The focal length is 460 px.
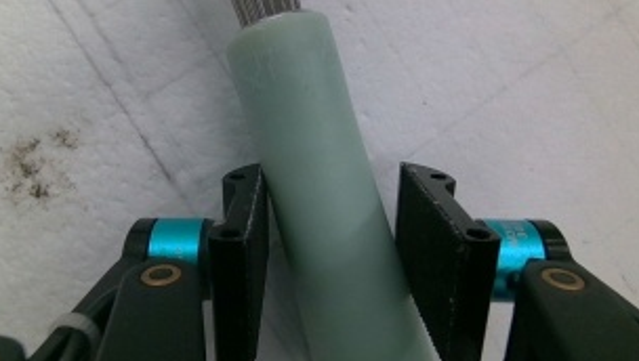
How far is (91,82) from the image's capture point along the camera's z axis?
103 mm

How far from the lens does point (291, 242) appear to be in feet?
0.275

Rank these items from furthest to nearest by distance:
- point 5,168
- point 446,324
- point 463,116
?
point 463,116
point 5,168
point 446,324

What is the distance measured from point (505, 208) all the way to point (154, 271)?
0.294 ft

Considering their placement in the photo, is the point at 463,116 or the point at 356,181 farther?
the point at 463,116

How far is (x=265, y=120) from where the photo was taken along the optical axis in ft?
0.270

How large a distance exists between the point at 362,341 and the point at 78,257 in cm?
6.7

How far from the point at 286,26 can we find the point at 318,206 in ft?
0.110

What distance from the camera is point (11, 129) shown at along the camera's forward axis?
100 mm

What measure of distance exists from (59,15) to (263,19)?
0.054m

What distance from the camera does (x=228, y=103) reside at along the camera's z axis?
109 millimetres

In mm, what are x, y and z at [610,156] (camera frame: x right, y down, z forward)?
(77, -6, 126)

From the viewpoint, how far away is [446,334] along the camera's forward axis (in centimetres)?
7.3

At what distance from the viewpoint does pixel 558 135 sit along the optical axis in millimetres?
124

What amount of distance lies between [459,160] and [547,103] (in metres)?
0.029

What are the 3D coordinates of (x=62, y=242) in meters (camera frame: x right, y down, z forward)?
(-0.059, 0.014, 0.101)

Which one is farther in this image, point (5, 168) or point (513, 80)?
point (513, 80)

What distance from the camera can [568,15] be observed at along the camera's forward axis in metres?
0.126

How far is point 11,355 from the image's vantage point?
0.051 meters

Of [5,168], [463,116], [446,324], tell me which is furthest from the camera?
[463,116]

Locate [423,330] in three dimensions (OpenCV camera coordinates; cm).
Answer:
(2.0, 2.9, 8.8)

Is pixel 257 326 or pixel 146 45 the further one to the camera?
pixel 146 45
